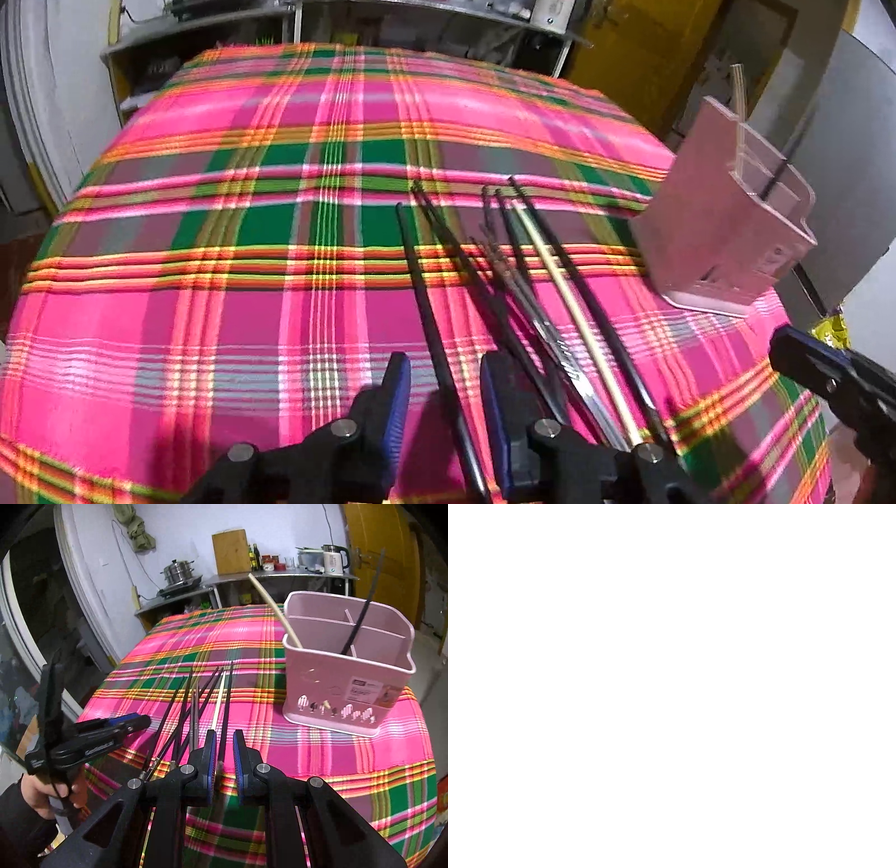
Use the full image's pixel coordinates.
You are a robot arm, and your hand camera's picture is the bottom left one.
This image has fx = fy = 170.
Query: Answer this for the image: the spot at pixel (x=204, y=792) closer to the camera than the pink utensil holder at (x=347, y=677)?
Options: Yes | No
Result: Yes
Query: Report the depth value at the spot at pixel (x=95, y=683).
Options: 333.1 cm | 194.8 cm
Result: 194.8 cm
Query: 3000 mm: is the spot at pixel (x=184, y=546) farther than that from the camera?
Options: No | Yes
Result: No
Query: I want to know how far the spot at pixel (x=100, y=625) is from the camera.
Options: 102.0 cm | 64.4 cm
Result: 102.0 cm
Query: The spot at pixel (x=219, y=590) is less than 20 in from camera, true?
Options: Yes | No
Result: No
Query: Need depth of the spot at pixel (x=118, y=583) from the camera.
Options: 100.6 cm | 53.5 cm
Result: 100.6 cm
